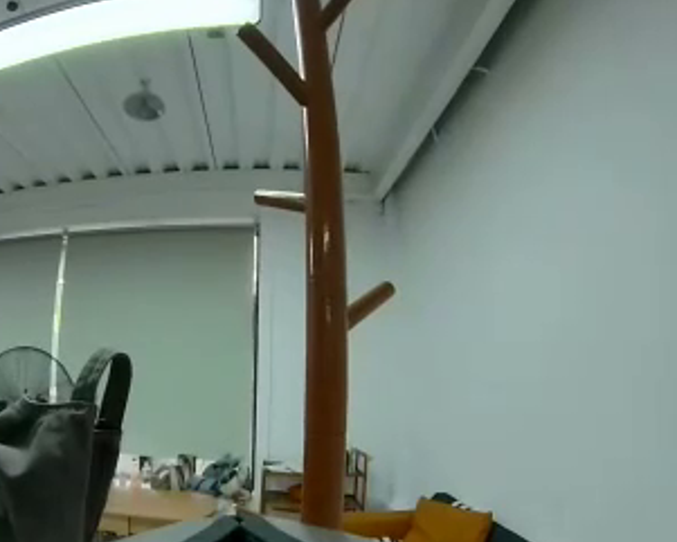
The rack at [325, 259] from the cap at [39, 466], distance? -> approx. 0.8 feet
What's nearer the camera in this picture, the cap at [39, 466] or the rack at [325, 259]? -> the cap
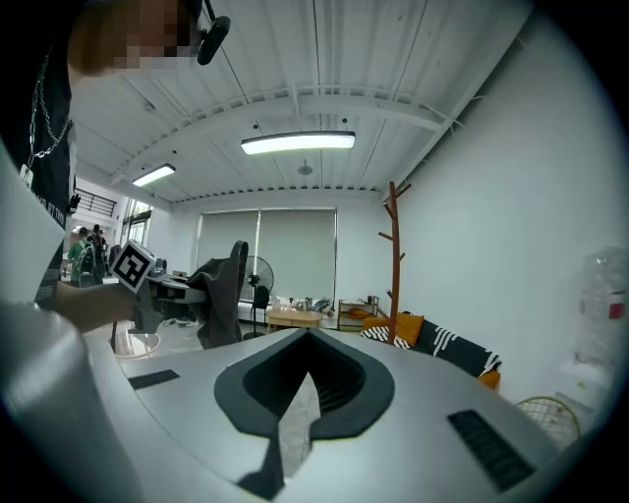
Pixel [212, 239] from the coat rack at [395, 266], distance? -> approx. 12.6 feet
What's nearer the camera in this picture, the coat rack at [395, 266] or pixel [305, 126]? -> the coat rack at [395, 266]
